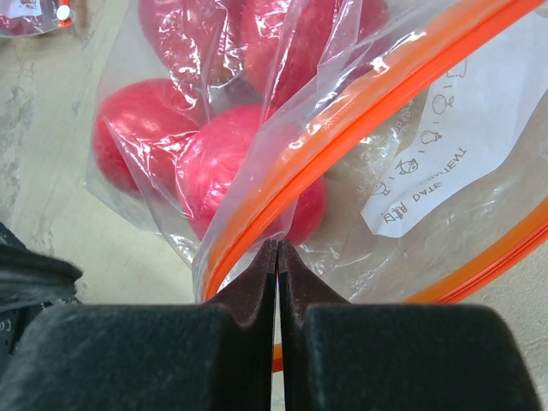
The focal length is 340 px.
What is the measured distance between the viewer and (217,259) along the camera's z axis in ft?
0.397

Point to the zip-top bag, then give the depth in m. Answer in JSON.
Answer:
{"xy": [411, 193], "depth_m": 0.176}

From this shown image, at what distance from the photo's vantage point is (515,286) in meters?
0.153

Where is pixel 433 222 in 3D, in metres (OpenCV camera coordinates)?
(0.079, 0.006, 0.172)

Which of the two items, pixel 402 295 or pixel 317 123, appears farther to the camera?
pixel 402 295

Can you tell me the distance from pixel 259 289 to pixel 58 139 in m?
0.385

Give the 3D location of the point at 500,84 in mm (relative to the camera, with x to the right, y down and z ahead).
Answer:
(105, -60, 157)

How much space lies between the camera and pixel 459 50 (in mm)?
89

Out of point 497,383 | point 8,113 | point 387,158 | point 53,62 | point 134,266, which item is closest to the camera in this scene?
point 497,383

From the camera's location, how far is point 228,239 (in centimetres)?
11.8

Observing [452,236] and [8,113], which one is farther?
[8,113]

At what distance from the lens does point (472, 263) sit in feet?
0.534

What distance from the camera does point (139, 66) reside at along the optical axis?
303 millimetres

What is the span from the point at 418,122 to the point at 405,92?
93 mm

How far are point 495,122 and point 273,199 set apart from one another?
0.407 ft

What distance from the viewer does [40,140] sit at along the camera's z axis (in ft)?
1.289

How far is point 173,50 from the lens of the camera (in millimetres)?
208

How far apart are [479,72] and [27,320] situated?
48.6 centimetres
